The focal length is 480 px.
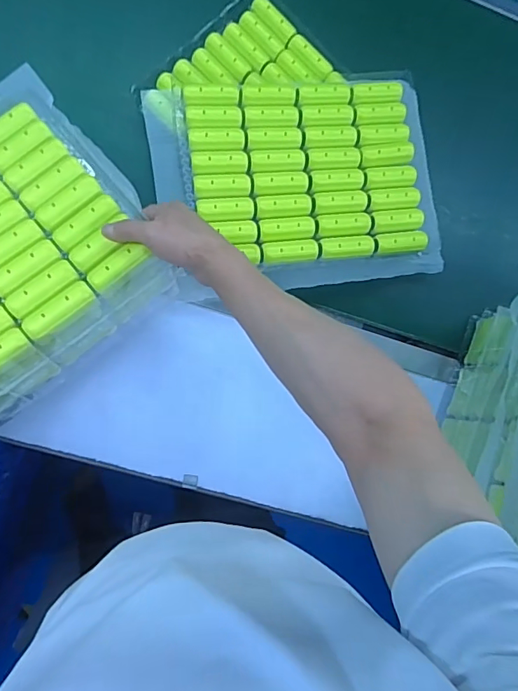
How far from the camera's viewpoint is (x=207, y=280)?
47.2 cm

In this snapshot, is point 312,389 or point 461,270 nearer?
point 312,389

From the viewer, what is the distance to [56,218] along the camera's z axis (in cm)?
52.1

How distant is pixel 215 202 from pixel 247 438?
33.6 centimetres

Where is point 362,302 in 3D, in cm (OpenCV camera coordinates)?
(18.1, -7.5, 84.7)

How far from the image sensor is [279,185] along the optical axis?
2.153 feet

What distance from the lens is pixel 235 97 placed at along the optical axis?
0.663m

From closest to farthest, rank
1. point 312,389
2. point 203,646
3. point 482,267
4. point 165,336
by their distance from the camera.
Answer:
point 203,646 → point 312,389 → point 165,336 → point 482,267

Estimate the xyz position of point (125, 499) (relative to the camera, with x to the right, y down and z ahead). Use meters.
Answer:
(-0.356, 0.413, 1.293)

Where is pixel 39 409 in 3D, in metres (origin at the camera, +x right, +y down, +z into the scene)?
(-0.284, 0.083, 0.627)

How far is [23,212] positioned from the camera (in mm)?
526

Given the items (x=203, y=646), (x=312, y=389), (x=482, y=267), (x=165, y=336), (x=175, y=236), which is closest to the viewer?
(x=203, y=646)

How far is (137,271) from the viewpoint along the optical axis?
518 millimetres

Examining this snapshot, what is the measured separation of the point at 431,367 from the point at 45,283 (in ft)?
1.981

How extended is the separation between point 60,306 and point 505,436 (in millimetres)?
519

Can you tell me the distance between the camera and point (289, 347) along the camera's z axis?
405 millimetres

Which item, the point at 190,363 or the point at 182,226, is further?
the point at 190,363

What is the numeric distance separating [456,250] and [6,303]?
2.244 ft

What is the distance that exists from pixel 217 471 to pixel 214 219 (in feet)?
1.157

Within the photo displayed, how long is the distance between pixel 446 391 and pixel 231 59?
1.945 feet

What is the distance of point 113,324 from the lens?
56.9 centimetres

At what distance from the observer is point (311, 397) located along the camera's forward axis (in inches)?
15.43

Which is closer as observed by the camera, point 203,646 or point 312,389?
point 203,646
